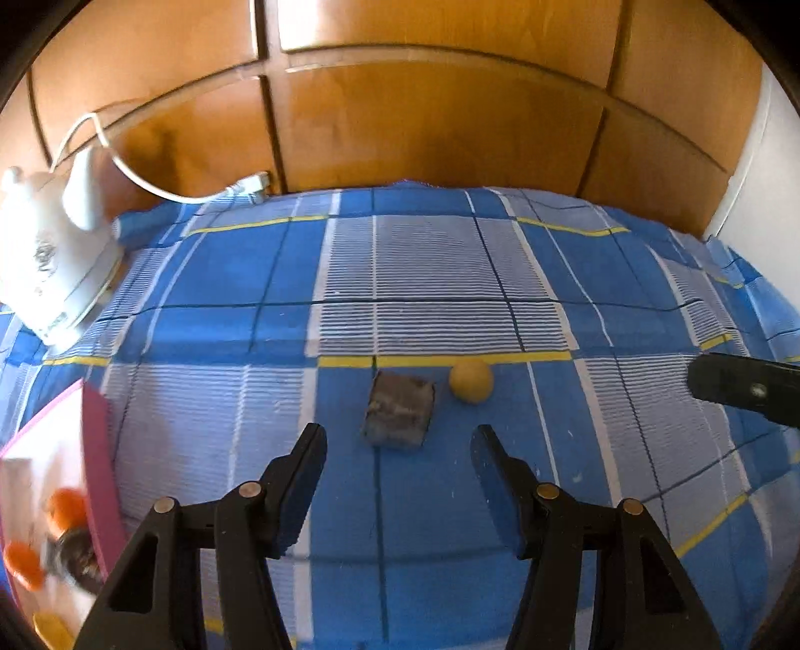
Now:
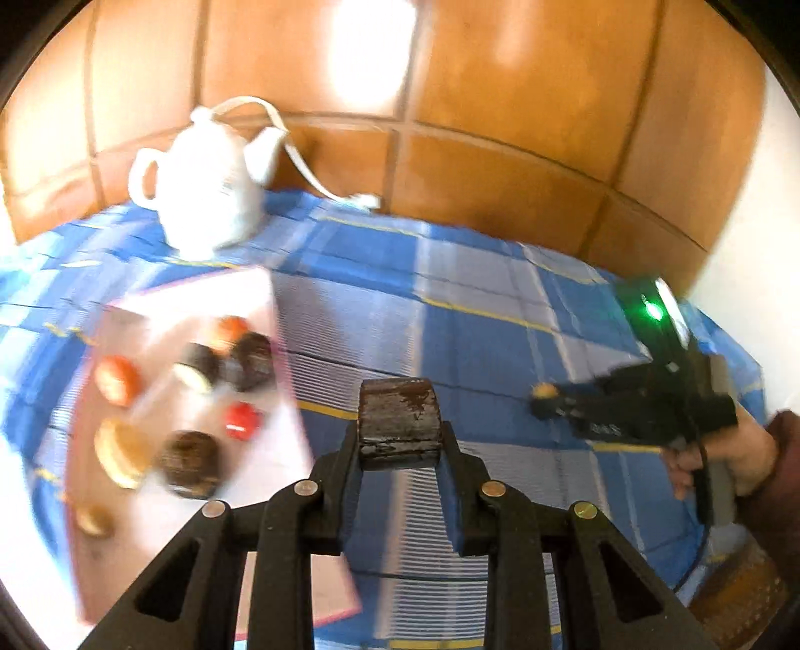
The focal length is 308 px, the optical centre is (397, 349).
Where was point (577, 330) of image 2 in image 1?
[606, 337]
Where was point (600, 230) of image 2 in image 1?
[603, 155]
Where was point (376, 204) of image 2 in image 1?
[262, 185]
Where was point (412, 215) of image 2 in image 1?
[322, 184]
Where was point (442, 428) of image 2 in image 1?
on the gripper
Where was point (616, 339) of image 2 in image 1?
[665, 335]
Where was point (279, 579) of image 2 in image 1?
on the gripper
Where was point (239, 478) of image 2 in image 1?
out of view
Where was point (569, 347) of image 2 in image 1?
[599, 382]
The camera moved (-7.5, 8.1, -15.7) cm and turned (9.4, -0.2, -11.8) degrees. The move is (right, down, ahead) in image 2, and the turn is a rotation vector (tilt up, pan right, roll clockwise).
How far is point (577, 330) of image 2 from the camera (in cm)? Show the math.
In image 1: (606, 337)
Lens distortion: too large to triangulate
Depth ~ 34.9 cm
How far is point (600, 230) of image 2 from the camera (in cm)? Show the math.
In image 1: (603, 155)
Lens distortion: too large to triangulate
Depth ~ 47.0 cm
